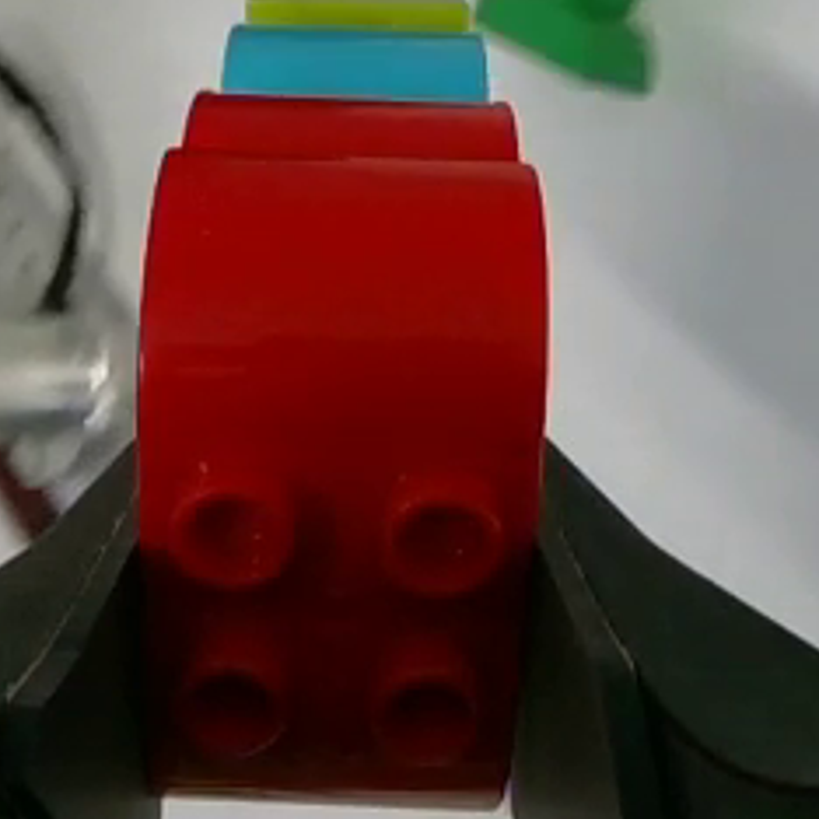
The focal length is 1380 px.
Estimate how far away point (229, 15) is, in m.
0.525
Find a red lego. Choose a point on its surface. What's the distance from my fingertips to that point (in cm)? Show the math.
Where the fingertips would meet: pixel (335, 458), depth ≈ 14.9 cm
Red lego: pixel (341, 302), depth ≈ 10.8 cm
Ahead = object depth - fingertip depth = 10.8 - 14.9 = -4.1 cm
Right of the fingertips ≈ 0.1 cm
Down from the fingertips ≈ -1.8 cm
Distance = √(ahead² + right² + down²) = √((-4.1)² + 0.1² + (-1.8)²) = 4.5 cm
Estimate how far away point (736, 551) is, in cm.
36.6
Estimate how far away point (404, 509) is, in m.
0.106
